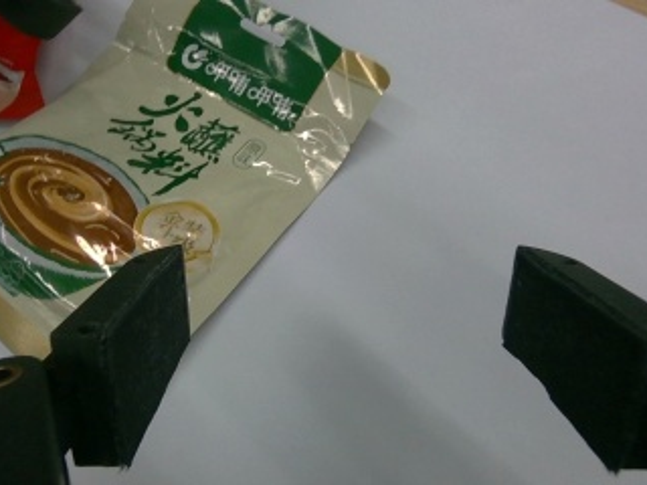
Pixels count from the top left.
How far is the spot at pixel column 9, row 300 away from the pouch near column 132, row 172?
5.9cm.
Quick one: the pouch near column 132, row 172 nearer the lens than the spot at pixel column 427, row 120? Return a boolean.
True
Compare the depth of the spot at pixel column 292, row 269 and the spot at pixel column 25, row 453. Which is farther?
The spot at pixel column 292, row 269.
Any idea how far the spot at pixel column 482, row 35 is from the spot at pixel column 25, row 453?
29.5cm.
